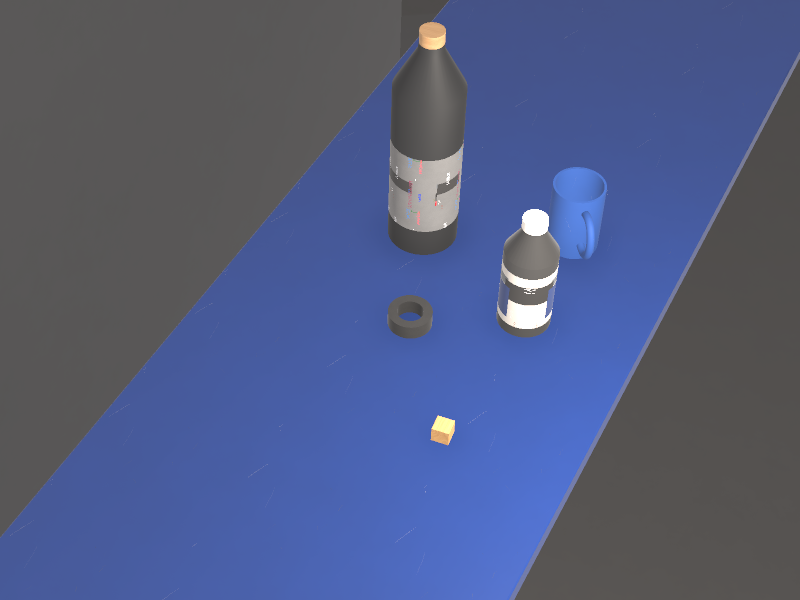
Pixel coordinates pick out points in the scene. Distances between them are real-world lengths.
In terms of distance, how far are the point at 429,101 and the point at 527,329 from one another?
294 mm

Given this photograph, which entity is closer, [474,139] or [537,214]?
[537,214]

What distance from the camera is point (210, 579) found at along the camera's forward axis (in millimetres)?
1552

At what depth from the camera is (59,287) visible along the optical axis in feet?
6.910

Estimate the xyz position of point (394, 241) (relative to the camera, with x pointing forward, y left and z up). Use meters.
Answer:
(1.897, 0.007, 0.074)

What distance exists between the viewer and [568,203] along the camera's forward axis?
1828 millimetres

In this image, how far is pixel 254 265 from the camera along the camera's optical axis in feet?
6.129

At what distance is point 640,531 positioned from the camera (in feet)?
9.010

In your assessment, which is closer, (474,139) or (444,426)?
(444,426)

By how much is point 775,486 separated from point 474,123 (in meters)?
1.132

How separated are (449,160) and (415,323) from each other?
197mm

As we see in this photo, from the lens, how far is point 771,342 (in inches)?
121.19

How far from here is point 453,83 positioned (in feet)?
5.652

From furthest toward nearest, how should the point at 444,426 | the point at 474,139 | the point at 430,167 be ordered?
the point at 474,139
the point at 430,167
the point at 444,426

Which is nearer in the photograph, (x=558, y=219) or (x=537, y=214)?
(x=537, y=214)

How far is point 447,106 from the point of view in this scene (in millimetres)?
1724

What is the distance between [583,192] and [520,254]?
21.8cm

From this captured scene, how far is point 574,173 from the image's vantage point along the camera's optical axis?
1.871 metres

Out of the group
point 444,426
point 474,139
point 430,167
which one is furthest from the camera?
point 474,139

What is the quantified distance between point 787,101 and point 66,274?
2.106 metres

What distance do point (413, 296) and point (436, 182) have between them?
13.9 cm

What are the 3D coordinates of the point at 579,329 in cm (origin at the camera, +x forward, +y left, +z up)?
(180.8, -21.5, -3.5)

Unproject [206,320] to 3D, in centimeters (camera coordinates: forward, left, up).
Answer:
(180.2, 23.1, -2.4)
